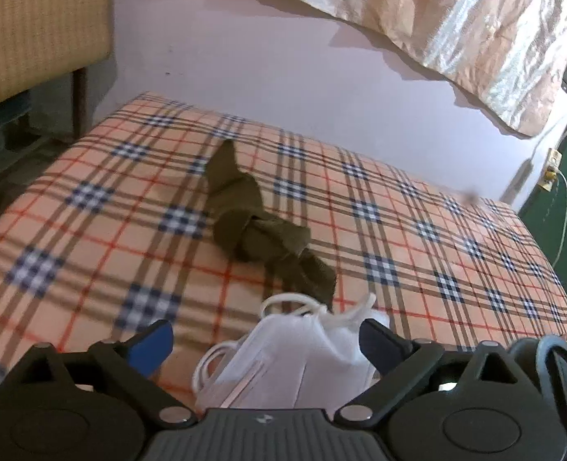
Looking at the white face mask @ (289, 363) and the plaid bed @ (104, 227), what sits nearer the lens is the white face mask.
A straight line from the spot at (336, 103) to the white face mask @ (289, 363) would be 0.87 metres long.
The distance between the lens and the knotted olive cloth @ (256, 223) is 0.23 metres.
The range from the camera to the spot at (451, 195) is 0.52 metres.
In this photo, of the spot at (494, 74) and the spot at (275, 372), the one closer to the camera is the spot at (275, 372).
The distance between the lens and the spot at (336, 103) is 0.88 metres.
